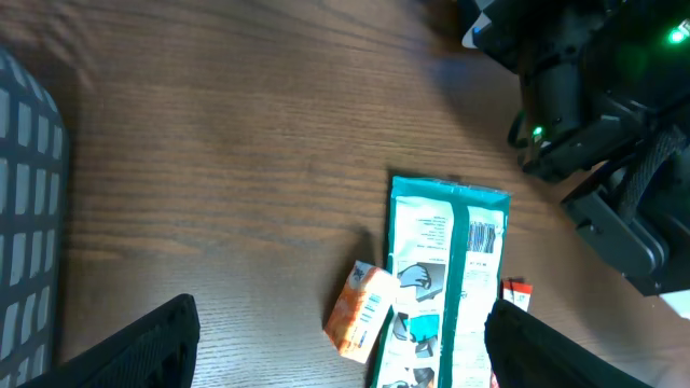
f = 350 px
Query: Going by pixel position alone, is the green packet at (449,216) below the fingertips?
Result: no
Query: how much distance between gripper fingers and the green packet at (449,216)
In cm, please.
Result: 26.7
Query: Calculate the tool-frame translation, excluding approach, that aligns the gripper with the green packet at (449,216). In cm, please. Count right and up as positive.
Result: 9.9, -9.8
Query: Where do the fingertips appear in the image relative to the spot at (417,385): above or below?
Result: above
